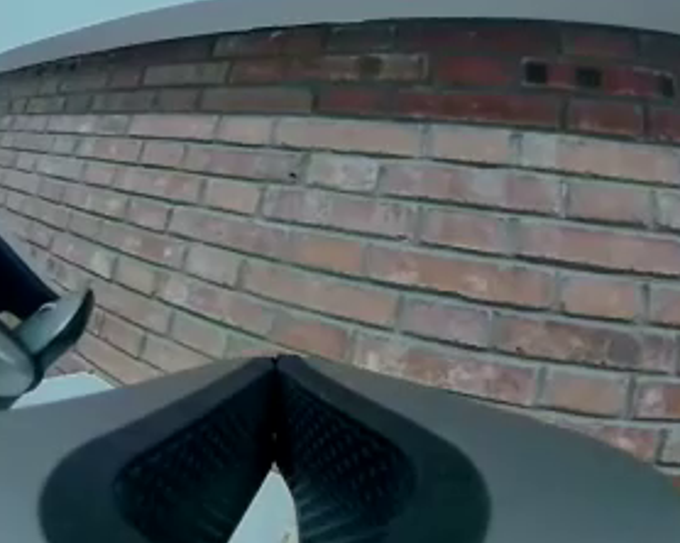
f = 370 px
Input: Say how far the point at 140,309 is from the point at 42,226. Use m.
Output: 0.404
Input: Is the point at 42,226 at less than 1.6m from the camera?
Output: Yes.
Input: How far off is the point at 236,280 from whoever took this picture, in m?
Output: 0.568
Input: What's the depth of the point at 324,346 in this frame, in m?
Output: 0.527
